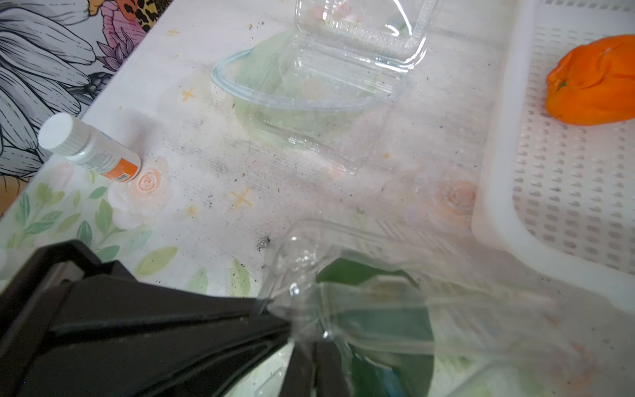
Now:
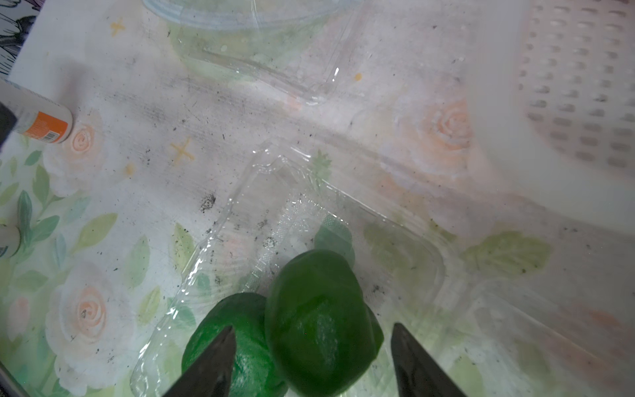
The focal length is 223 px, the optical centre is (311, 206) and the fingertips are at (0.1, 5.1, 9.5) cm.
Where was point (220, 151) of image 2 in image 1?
[275, 201]
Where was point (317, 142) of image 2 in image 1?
[356, 201]
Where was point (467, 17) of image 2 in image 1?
[464, 123]
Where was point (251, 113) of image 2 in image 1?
[302, 174]
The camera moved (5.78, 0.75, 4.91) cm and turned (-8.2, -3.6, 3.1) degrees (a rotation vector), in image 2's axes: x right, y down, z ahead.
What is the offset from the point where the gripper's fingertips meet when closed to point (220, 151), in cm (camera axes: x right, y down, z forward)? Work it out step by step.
In image 1: (275, 201)
Lens distortion: small
With the camera's turn undone = (275, 201) rotated by (8.2, 3.6, -3.1) degrees = (288, 171)
Shift in x = 288 - 220 = 68 px
Pixels from centre = 288 - 311 = -23 px
Depth = (focal length · move right - pixels from centre · move ahead) / shift = (223 · 5.78 - (-23) · 4.91) / 68 = (1288.94 - (-112.93)) / 68 = 1401.87 / 68 = 20.6 cm
Right of the camera ≈ -8.4 cm
Down from the camera ≈ -4.8 cm
From the fingertips = (right, down, depth) - fingertips = (-8.4, -4.8, 20.6) - (0.1, 5.1, 9.5) = (-8.5, -9.9, 11.1) cm
Is that point where the fingertips would close? no
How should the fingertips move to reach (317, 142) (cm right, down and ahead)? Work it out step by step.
In image 1: (356, 201)
Lens distortion: small
With the camera's turn undone = (356, 201) rotated by (8.2, 3.6, -3.1) degrees = (370, 166)
Shift in x = 370 - 317 = 53 px
Pixels from centre = 370 - 311 = 59 px
Depth = (focal length · move right - pixels from centre · move ahead) / shift = (223 · 5.78 - 59 · 4.91) / 53 = (1288.94 - 289.69) / 53 = 999.25 / 53 = 18.9 cm
Right of the camera ≈ 0.5 cm
Down from the camera ≈ -5.1 cm
From the fingertips = (right, down, depth) - fingertips = (0.5, -5.1, 18.9) - (0.1, 5.1, 9.5) = (0.4, -10.2, 9.4) cm
Is that point where the fingertips would close? no
